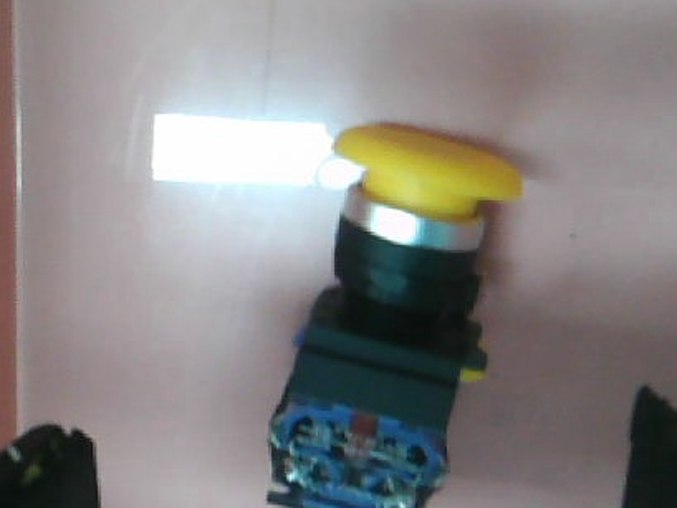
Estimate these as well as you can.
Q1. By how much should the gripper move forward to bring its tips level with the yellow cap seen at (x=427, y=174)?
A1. 1.9 inches

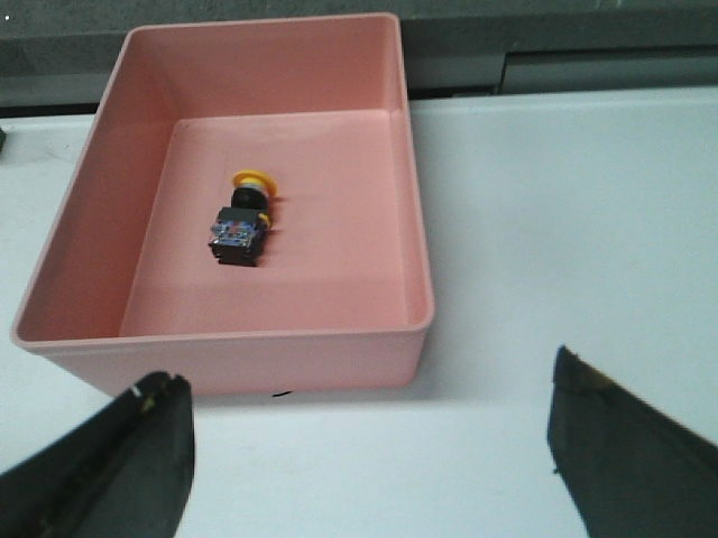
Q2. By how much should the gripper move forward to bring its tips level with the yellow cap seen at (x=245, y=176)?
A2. 14.2 inches

